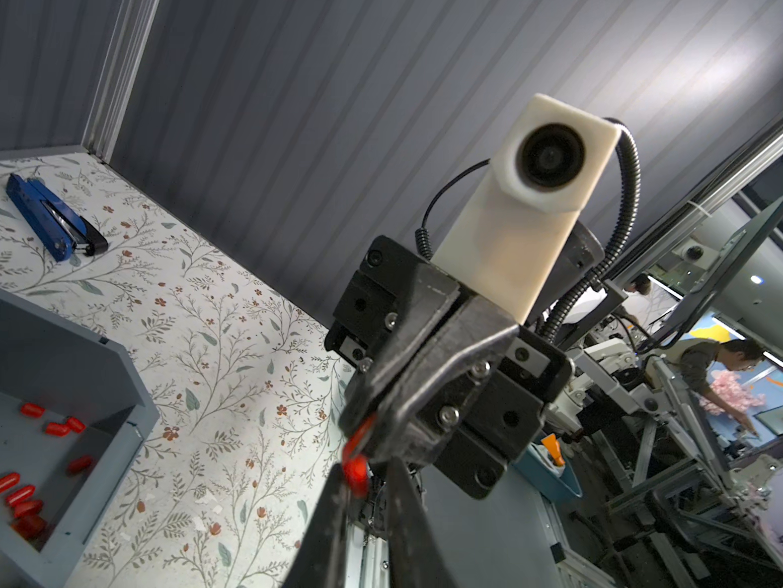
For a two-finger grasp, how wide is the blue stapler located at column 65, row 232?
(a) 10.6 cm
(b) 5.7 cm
(b)
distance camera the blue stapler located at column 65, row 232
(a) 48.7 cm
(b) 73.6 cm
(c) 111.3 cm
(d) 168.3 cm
(a)
